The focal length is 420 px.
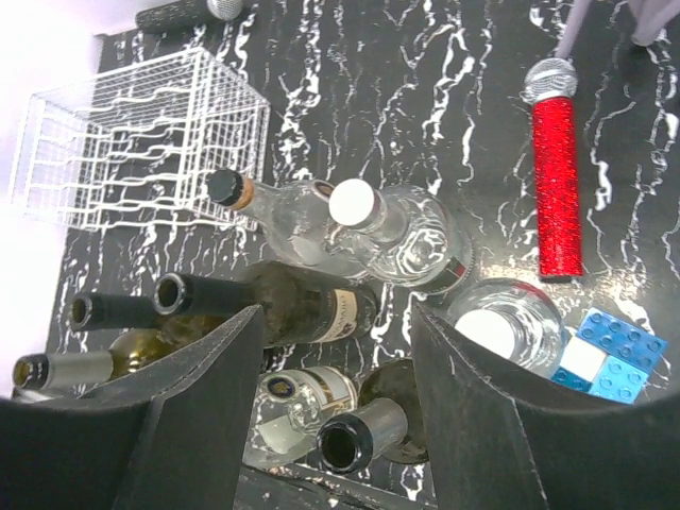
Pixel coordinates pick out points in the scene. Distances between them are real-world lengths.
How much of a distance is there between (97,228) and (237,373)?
79.3 centimetres

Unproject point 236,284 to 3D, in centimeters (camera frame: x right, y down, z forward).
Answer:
(-7.9, 1.9, 31.8)

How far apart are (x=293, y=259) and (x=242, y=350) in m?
0.29

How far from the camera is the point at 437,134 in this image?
0.52 m

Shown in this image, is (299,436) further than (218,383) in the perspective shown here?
Yes

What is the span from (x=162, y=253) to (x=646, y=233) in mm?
663

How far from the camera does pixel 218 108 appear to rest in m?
0.68

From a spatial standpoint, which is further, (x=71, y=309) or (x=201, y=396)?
(x=71, y=309)

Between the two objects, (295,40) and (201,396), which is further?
(295,40)

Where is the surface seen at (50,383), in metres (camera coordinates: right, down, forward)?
(-0.233, 0.100, 0.331)

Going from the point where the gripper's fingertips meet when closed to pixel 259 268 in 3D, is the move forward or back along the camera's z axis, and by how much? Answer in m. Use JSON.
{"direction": "forward", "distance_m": 0.200}

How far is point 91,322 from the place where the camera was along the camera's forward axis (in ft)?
1.00

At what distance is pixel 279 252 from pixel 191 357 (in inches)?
12.37

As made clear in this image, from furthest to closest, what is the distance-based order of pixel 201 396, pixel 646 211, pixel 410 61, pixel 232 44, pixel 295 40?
pixel 232 44
pixel 295 40
pixel 410 61
pixel 646 211
pixel 201 396

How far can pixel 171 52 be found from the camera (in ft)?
2.49

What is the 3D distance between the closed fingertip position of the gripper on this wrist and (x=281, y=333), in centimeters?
20.7

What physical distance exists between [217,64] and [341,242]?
0.30 meters

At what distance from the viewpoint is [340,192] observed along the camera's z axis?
286 millimetres

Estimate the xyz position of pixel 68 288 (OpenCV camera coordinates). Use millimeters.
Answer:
(-518, 56, 786)

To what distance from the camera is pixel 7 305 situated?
774mm

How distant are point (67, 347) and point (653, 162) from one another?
927 mm

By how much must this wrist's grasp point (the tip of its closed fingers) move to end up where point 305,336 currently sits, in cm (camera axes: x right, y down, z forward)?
(-3.0, 5.0, 23.1)

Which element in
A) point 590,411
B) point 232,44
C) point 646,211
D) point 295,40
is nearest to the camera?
point 590,411

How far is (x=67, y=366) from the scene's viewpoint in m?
0.34

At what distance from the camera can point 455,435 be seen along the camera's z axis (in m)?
0.09

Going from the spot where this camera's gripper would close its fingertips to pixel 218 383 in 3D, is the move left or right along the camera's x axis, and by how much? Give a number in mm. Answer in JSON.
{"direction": "left", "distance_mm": 26}

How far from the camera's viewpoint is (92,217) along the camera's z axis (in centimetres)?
78.7
